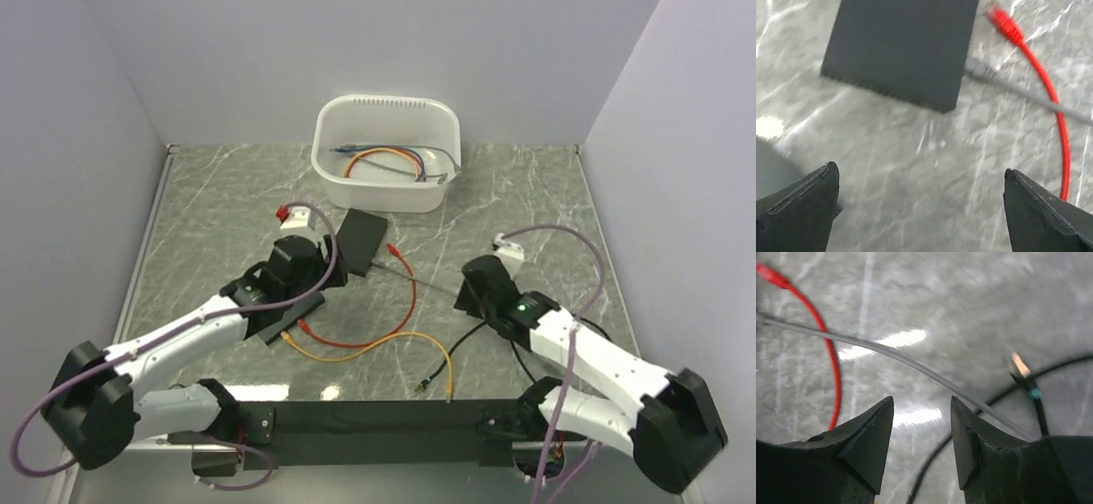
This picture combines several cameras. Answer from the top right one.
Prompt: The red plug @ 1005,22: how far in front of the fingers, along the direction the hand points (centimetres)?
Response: 18.6 cm.

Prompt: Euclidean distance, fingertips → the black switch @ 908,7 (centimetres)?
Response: 15.9 cm.

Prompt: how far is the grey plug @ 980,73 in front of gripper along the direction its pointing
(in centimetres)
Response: 14.0 cm.

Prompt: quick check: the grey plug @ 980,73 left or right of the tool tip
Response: Right.

